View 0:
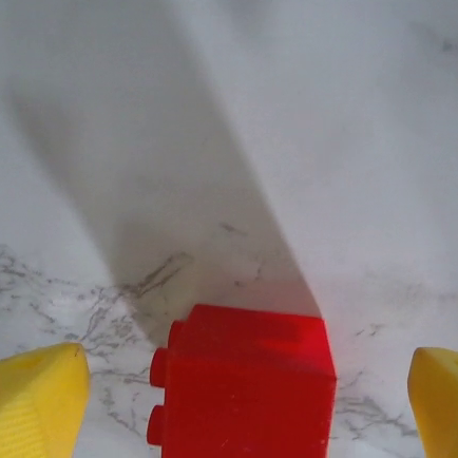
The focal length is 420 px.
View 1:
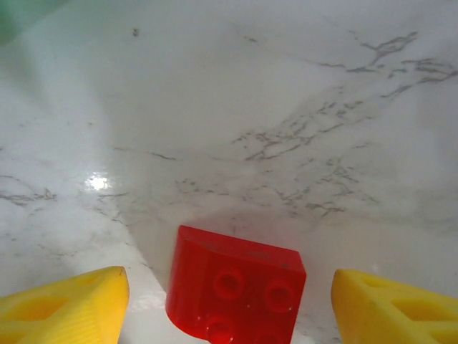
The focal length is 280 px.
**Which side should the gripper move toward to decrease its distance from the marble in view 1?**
Left

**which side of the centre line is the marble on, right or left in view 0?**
Right

